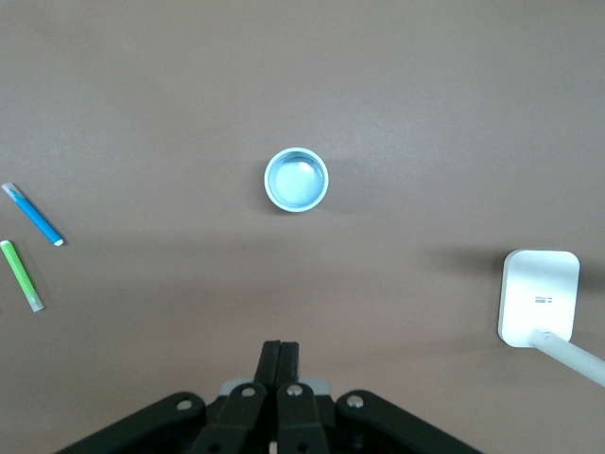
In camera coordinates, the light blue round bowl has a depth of fifty-seven centimetres.
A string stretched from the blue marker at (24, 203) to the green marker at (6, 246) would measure eight centimetres.
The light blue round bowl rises nine centimetres from the table.
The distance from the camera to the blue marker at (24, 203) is sixty centimetres.
